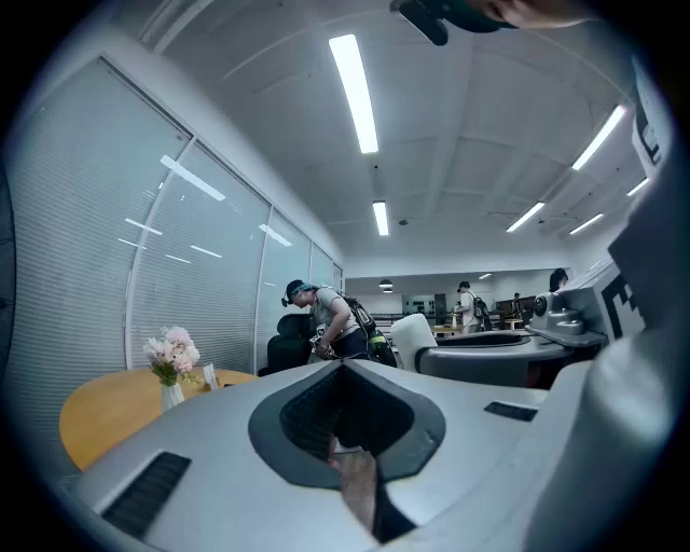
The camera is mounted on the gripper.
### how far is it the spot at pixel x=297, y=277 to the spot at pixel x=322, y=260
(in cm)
Looks like 114.9 centimetres.

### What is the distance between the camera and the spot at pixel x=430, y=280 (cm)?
I'd say 509.0 centimetres.

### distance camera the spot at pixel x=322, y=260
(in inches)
Close to 138.2 inches.

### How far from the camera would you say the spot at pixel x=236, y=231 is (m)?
I'd estimate 1.378 metres.

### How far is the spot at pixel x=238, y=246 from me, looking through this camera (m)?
1.410 metres, roughly.

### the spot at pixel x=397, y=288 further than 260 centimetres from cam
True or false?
True

